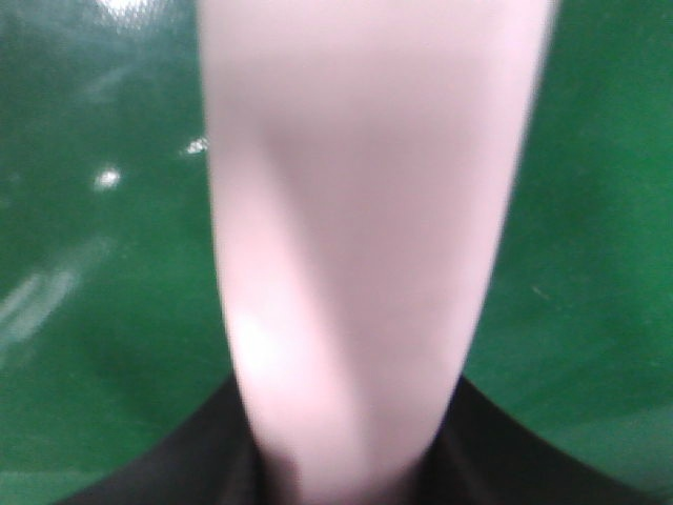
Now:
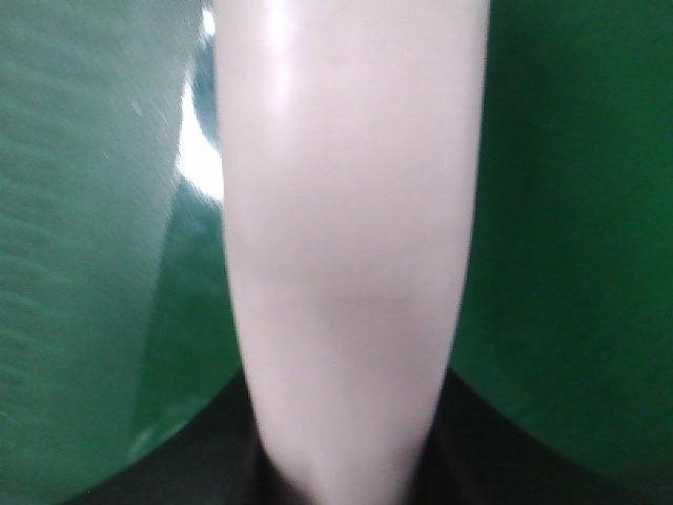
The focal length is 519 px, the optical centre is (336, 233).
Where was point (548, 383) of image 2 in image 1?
[563, 355]
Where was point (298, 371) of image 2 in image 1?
moved
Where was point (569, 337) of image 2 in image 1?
[617, 287]
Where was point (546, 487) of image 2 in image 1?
on the gripper
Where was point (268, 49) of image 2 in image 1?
moved
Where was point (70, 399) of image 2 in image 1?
out of view
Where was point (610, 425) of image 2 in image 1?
[634, 407]
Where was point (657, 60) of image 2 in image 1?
out of view
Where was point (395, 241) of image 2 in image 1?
moved
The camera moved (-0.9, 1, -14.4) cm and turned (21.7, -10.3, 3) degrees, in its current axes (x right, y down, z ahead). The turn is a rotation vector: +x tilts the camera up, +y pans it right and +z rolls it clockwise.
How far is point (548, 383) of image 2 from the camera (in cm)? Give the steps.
Same point in image 1: (563, 355)
Lens distortion: small
With the camera's turn undone = (563, 355) rotated by (-21.7, 10.3, -3) degrees = (762, 608)
Shift in y = 608 - 383 = 225 px
Pixels from centre = 608 - 233 = 375 px
Depth = (focal length · move down - pixels from centre · move ahead) / shift = (519 · 1 - 375 · (-14.4)) / 225 = (519 - (-5400)) / 225 = 5919 / 225 = 26.3 cm
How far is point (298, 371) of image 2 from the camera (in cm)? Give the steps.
Same point in image 1: it moved, so can't triangulate
Estimated depth ≈ 7.9 cm
